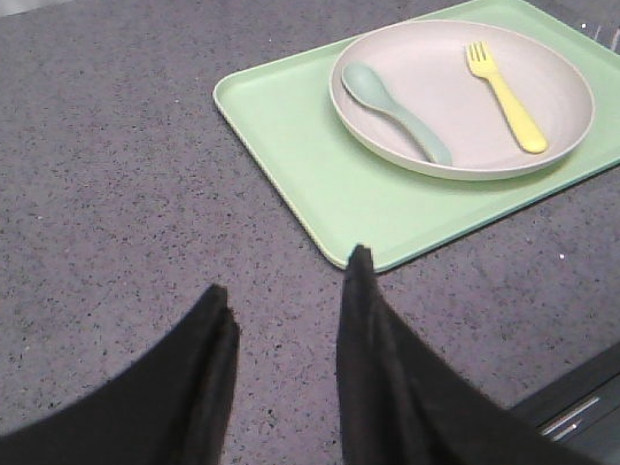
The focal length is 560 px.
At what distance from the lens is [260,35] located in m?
0.611

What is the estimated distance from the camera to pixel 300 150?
47.8 cm

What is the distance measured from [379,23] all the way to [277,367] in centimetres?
42.9

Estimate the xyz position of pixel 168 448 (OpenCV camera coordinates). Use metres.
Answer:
(-0.016, 0.025, 0.067)

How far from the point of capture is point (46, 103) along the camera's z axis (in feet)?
1.742

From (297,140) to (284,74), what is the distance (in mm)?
104

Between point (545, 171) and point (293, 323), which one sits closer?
point (293, 323)

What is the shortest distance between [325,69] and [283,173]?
15.7 centimetres

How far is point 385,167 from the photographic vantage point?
463 mm

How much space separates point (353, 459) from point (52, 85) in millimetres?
551

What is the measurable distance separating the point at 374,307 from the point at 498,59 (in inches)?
20.23

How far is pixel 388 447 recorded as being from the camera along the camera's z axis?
85 millimetres

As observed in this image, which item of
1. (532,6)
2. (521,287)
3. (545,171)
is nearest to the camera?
(521,287)

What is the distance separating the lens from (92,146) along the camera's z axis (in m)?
0.489

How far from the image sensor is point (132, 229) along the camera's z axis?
0.425m

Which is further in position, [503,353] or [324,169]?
[324,169]

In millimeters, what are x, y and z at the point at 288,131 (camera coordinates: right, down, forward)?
(-19, -90, 495)

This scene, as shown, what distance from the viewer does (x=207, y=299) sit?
0.359ft

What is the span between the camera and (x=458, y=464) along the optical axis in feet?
0.217

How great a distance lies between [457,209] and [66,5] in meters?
0.534

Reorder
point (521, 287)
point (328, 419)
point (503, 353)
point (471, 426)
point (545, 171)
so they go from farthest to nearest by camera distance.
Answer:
1. point (545, 171)
2. point (521, 287)
3. point (503, 353)
4. point (328, 419)
5. point (471, 426)

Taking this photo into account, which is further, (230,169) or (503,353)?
(230,169)

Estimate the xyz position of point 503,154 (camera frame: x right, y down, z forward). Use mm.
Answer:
(160, -65, 470)
